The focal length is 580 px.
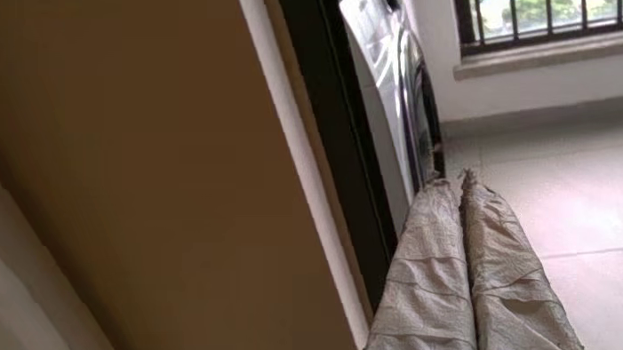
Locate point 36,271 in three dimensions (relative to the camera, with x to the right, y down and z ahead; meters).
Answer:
(-0.237, 0.086, 0.542)

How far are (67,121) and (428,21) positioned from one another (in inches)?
65.82

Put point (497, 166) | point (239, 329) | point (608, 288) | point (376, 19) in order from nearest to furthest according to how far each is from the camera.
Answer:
point (239, 329) → point (376, 19) → point (608, 288) → point (497, 166)

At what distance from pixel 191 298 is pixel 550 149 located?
161.8cm

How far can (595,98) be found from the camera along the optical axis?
6.560 feet

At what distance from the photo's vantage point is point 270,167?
518 millimetres

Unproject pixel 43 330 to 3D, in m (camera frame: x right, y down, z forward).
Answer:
(-0.230, 0.138, 0.533)

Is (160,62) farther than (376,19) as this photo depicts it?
No

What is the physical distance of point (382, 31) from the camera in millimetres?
1006

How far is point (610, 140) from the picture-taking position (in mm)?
1835

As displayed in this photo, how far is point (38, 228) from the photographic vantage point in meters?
0.590

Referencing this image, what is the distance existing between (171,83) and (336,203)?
0.692ft

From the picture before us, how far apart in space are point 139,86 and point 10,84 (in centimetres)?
10.5

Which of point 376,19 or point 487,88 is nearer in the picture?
point 376,19

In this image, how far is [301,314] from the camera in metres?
0.597

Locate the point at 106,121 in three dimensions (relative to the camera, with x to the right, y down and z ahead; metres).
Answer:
(-0.168, -0.043, 0.521)

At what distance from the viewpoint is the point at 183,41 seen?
476 mm

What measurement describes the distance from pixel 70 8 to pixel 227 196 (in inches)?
7.33

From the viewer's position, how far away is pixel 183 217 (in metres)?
0.558

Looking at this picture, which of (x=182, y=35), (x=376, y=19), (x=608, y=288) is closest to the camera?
(x=182, y=35)

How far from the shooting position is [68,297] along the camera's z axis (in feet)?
1.855

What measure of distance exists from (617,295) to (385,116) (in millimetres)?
823
